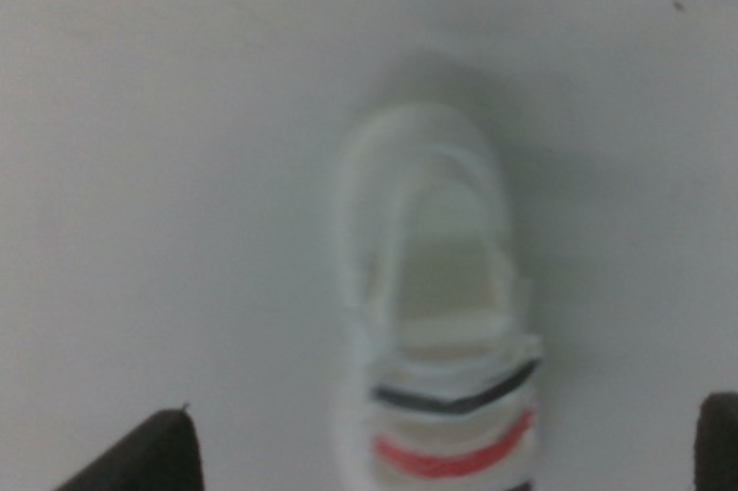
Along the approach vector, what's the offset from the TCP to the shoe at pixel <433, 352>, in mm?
83
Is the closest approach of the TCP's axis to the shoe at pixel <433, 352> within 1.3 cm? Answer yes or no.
no
